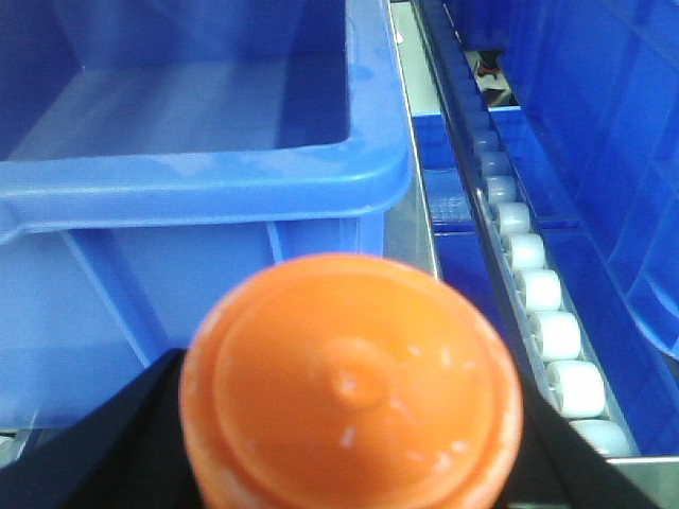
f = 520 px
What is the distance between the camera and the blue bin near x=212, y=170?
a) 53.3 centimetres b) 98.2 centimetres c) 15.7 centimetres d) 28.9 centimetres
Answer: c
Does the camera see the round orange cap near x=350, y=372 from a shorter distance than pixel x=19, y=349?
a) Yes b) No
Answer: a
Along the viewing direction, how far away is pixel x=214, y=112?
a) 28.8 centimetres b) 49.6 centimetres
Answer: b
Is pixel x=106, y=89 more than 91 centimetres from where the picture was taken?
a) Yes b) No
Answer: b
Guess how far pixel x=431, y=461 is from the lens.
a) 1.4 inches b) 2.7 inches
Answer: b
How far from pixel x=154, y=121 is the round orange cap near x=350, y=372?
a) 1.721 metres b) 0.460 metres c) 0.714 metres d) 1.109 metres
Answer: b
